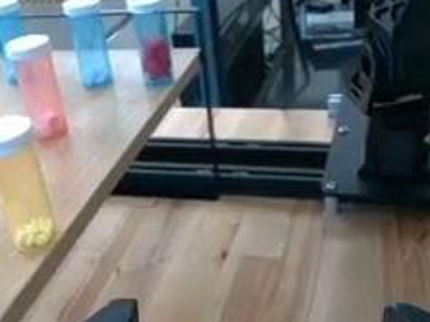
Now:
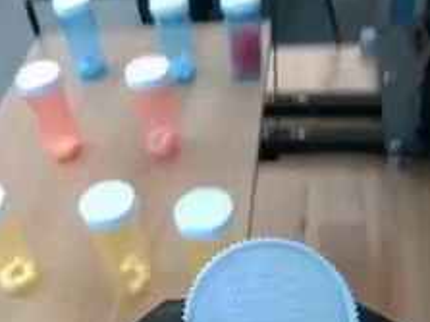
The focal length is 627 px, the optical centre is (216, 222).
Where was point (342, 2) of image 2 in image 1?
hidden
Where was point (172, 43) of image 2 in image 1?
[88, 50]
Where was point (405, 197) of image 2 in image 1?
[335, 238]
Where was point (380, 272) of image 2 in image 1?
[289, 302]
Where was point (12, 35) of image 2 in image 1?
hidden
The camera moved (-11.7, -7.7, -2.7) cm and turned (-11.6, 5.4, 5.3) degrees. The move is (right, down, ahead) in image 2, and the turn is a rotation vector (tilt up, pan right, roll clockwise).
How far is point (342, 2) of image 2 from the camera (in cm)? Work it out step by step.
In image 1: hidden, so can't triangulate
Depth by eye ≈ 217.2 cm
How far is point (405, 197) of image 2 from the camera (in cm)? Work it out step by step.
In image 1: (335, 238)
Lens distortion: small
Corrected for the turn = (335, 238) rotated by (11.6, -5.4, -5.3) degrees = (271, 102)
Disparity in x = 271 − 405 = -134 px
Pixels from centre = 271 − 216 = 55 px
Depth = (focal length × move right − pixels from centre × move ahead) / disparity = (627 × (-11.7) − 55 × (-2.7)) / (-134) = (-7335.9 − (-148.5)) / (-134) = -7187.4 / (-134) = 53.6 cm
